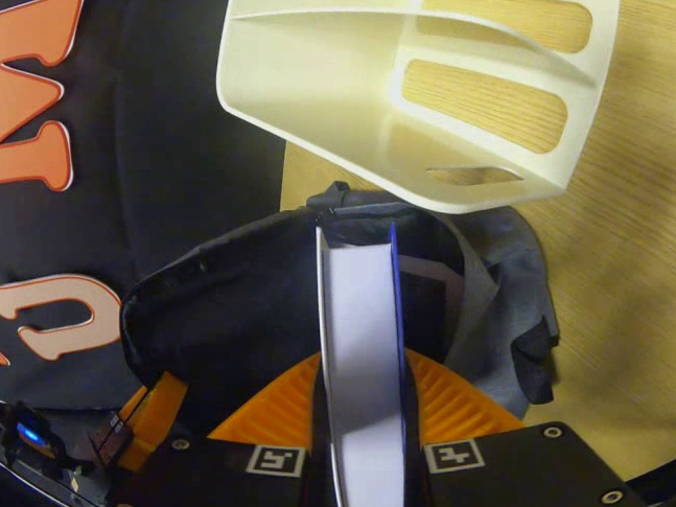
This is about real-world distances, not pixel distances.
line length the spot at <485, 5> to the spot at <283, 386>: 32.1 cm
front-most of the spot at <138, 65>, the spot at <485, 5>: the spot at <485, 5>
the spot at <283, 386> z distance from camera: 11.3 cm
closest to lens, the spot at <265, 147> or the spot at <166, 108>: the spot at <166, 108>
